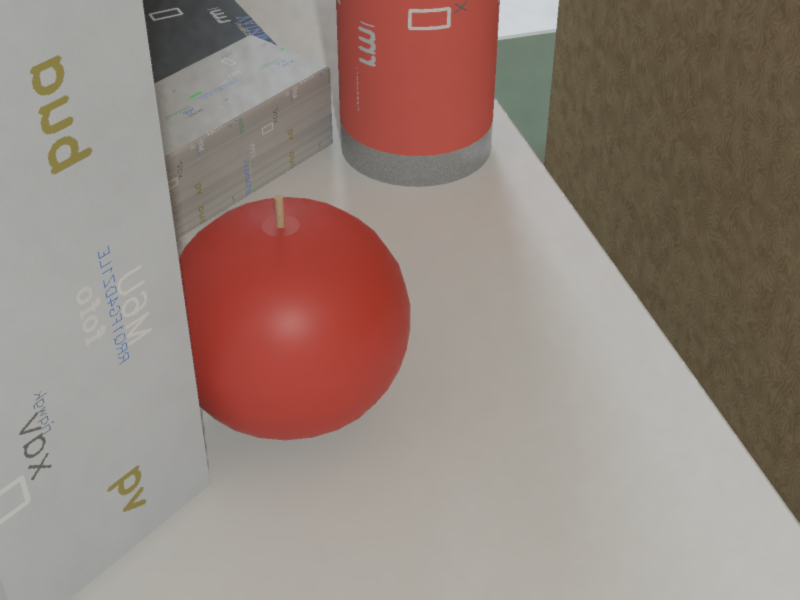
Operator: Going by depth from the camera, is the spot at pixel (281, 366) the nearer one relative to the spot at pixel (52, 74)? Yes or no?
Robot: No
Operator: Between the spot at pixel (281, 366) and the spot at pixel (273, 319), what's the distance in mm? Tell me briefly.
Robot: About 14mm, straight-line.
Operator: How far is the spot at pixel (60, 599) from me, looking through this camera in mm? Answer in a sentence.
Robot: The depth is 341mm.
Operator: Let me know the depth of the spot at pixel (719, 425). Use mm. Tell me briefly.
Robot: About 399mm.
